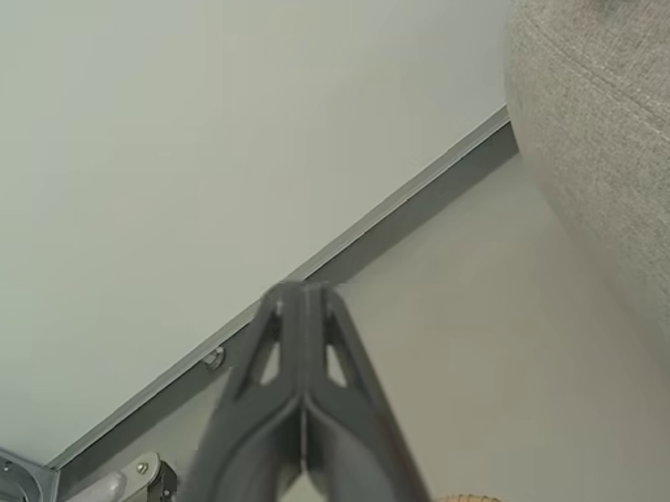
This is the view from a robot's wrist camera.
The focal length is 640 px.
Seen from the camera, pixel (269, 69) lies at a depth of 620 millimetres.
The camera sees pixel (458, 191) at a depth of 791 millimetres.
Relative to the camera, pixel (229, 232) sits at a depth of 720 millimetres.
Comparing pixel (173, 369) and pixel (662, 129), the smaller distance from the camera belongs to pixel (662, 129).
In this image, the depth of pixel (202, 310) is roughly 779 millimetres.
Pixel (448, 191) sits 799 millimetres from the camera.
